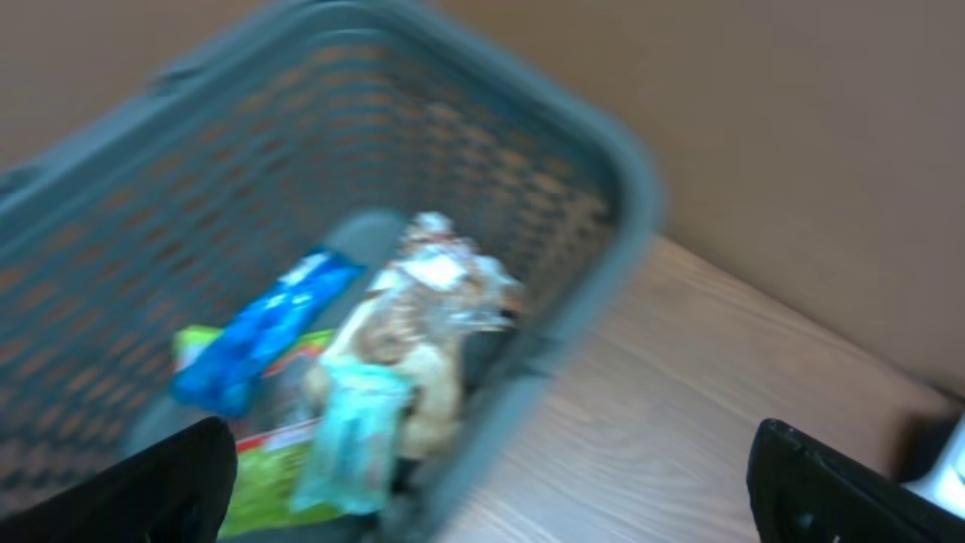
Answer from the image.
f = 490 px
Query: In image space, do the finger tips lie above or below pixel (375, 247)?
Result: Below.
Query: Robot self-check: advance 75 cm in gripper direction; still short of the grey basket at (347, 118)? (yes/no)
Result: No.
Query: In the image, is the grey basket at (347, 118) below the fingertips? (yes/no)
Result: No.
